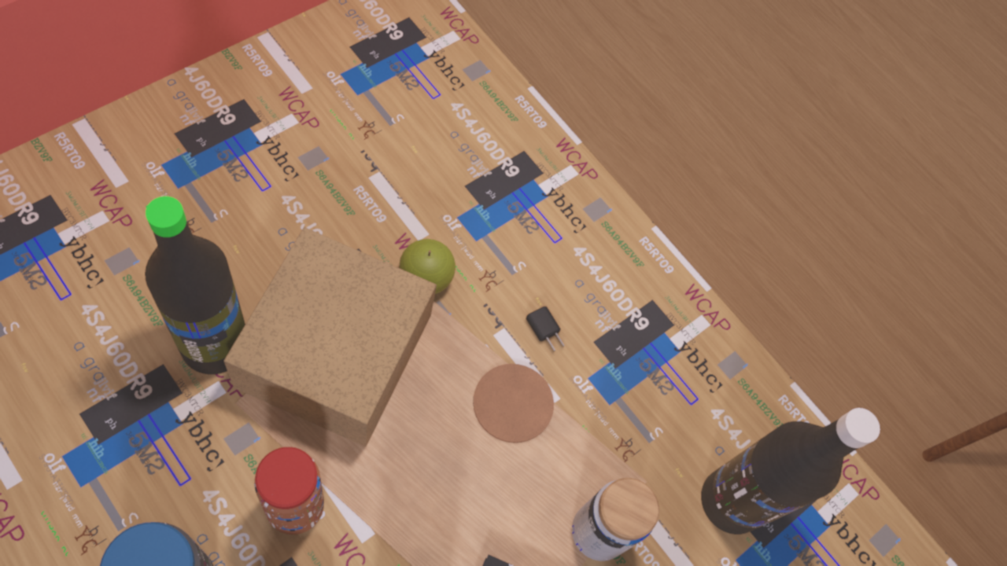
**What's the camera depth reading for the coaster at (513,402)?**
1.057 metres

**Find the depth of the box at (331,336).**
0.971 metres

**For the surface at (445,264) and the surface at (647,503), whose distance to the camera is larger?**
the surface at (445,264)

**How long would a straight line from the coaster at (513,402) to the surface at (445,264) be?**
0.176 metres

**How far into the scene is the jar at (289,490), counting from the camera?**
0.853 metres

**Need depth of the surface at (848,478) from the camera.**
1.082 metres

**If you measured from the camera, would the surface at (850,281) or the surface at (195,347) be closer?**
the surface at (195,347)

